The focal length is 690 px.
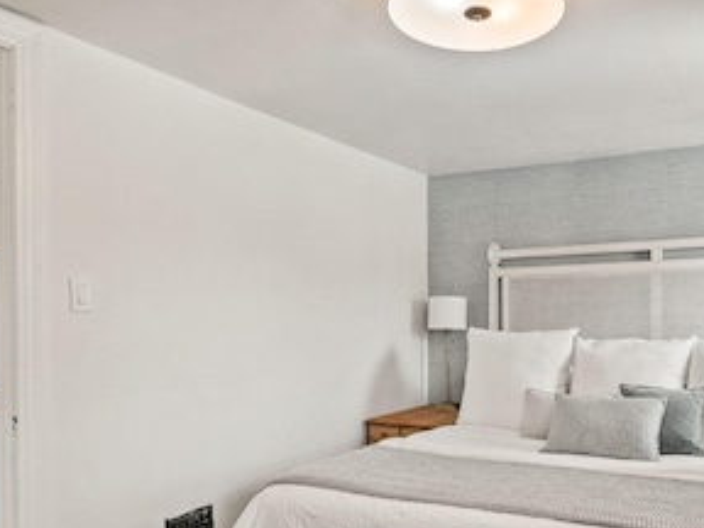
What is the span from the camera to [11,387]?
2.60 m

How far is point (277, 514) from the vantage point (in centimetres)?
250

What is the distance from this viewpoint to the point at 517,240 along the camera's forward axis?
4456 millimetres

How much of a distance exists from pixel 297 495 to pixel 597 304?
239 cm

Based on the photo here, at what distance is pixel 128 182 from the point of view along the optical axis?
9.85ft

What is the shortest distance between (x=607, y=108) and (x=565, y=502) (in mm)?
1993

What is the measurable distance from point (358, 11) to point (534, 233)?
237 centimetres

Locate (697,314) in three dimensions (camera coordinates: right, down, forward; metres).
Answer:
(1.99, 0.28, 3.69)

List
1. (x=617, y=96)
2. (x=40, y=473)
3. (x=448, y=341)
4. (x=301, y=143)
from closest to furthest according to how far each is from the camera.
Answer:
(x=40, y=473) → (x=617, y=96) → (x=301, y=143) → (x=448, y=341)

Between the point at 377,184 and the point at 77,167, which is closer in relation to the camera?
the point at 77,167

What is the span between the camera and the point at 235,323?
11.2 ft

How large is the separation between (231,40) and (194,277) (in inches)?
41.0

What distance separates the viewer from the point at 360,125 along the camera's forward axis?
12.3 feet

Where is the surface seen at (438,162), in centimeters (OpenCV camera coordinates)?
(58, -64, 447)

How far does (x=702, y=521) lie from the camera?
6.01 feet

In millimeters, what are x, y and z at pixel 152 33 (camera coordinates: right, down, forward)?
(-693, -821, 2742)

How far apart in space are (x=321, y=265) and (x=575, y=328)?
156 cm

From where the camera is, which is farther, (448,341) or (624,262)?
(448,341)

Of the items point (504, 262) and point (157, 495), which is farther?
point (504, 262)

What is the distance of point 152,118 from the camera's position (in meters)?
3.12

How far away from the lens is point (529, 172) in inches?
175

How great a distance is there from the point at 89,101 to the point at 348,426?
2196mm

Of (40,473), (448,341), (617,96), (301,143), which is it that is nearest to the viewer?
(40,473)
